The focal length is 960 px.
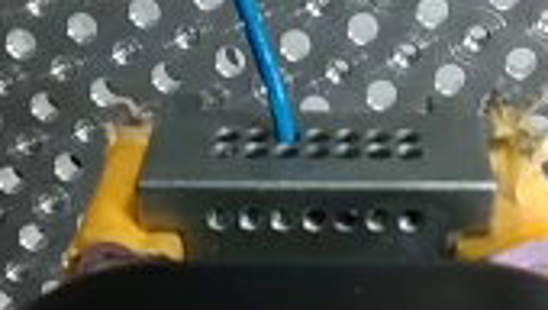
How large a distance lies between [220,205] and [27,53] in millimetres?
190

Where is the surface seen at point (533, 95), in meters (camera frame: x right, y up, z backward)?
(0.073, 0.017, -0.269)

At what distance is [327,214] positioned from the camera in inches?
4.68

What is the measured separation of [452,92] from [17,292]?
0.16 meters

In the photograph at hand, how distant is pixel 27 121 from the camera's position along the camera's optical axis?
0.30 meters

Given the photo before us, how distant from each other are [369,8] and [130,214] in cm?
15.8

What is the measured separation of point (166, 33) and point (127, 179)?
15.8 cm

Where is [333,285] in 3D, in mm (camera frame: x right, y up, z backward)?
(5, -12, -88)

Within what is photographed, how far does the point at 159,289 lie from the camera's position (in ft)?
0.29

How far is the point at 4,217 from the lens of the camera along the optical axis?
31.7 cm

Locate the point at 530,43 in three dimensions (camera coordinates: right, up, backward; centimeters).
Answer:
(7.1, 3.1, -26.3)

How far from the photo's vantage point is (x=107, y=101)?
0.29 metres

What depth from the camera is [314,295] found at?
8.7 cm

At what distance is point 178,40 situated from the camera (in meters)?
0.28

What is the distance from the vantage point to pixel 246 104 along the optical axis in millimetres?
286

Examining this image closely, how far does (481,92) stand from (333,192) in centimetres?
16.5

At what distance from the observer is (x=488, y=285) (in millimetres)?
87

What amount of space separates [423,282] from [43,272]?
9.80 inches
